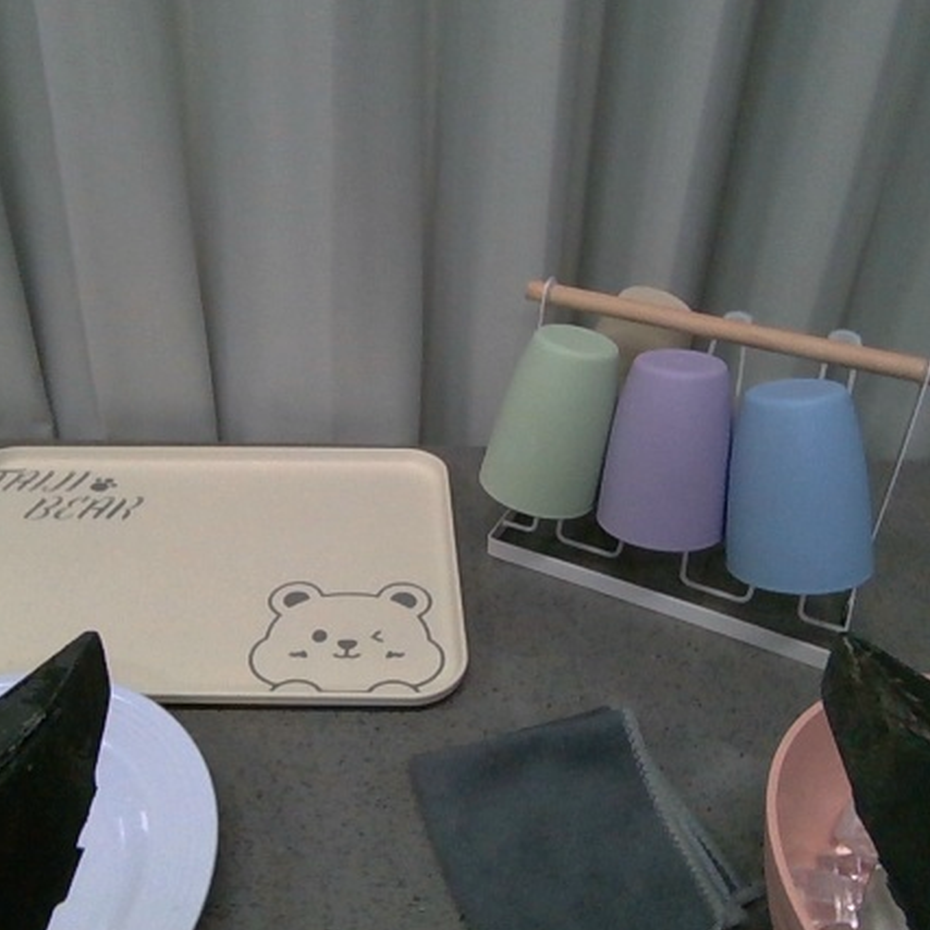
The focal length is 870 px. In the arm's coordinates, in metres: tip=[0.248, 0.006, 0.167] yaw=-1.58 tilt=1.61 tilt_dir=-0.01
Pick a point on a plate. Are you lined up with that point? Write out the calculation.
Plate: at (149, 839)
Going straight down, the gripper lands: below the picture
Gap right in the picture ≈ -0.116 m
Gap up in the picture ≈ 0.186 m
Picture right, in the arm's axes = (cos(yaw), sin(yaw)) = (cos(-1.58), sin(-1.58)) = (-0.009, -1.000)
Picture up, in the arm's axes = (-sin(yaw), cos(yaw)) = (1.000, -0.009)
Move = gap right × picture right + gap up × picture up = -0.116 × (-0.009, -1.000) + 0.186 × (1.000, -0.009) = (0.187, 0.114) m
Target = tip + move = (0.248, 0.006) + (0.187, 0.114) = (0.435, 0.120) m
Distance to move = √(0.187² + 0.114²) = 0.219 m
Lined up (within 0.02 m)? 0.219 ≥ 0.02, so no
